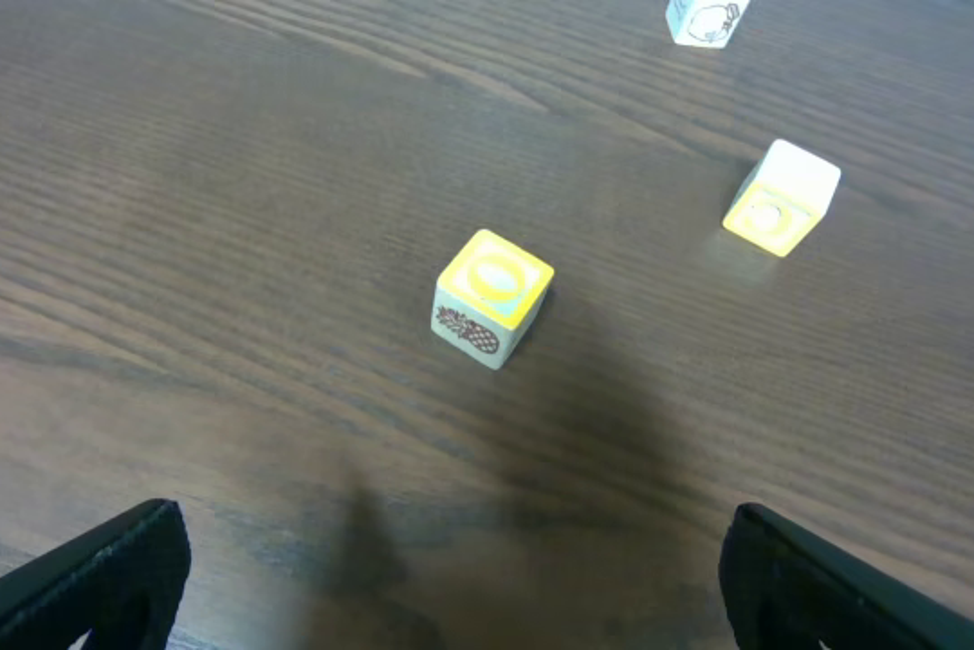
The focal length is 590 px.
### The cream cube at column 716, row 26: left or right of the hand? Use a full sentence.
For alignment with the cream cube at column 716, row 26, the direction of travel is right.

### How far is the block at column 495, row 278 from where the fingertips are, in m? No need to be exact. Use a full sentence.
From the end effector fingertips to the block at column 495, row 278 it is 0.11 metres.

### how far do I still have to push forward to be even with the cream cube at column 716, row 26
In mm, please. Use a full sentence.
For the fingertips to be even with the cream cube at column 716, row 26, the arm must advance 281 millimetres.

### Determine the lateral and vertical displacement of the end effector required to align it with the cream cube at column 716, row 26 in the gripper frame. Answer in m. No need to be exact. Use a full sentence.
The alignment correction needed for the cream cube at column 716, row 26 in the gripper's own frame is 0.14 metres right and 0.08 metres up.

